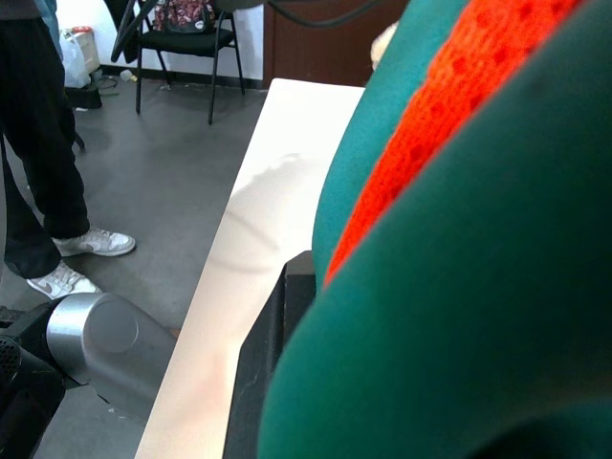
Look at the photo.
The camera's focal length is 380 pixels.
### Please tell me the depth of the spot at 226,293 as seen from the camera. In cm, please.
32.9cm

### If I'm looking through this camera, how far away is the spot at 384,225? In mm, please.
62mm

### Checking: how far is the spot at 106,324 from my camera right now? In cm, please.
35.6cm

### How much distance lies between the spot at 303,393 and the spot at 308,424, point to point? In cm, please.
0.5cm

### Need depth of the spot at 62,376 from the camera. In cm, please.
34.4cm

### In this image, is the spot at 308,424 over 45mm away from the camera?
yes

